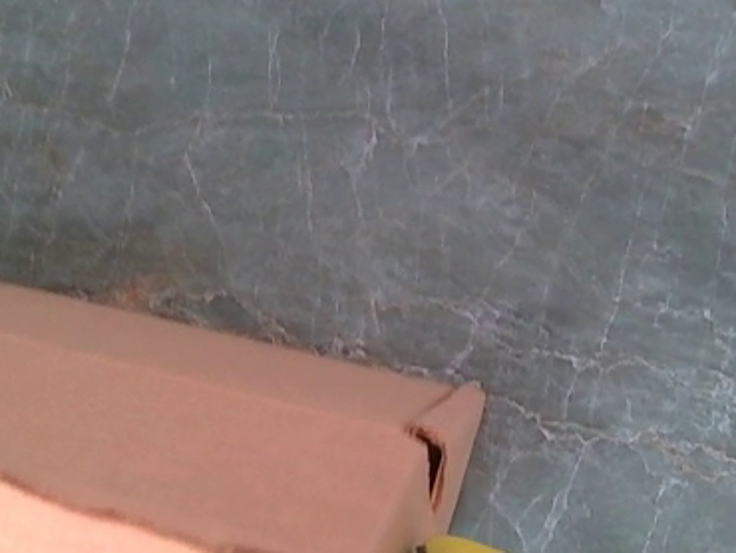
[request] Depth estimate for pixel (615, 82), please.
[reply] roughly 20.5 cm
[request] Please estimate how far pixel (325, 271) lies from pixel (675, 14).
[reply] roughly 11.6 cm
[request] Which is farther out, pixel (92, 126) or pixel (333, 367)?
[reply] pixel (92, 126)
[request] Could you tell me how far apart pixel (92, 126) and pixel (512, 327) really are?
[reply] roughly 13.6 cm
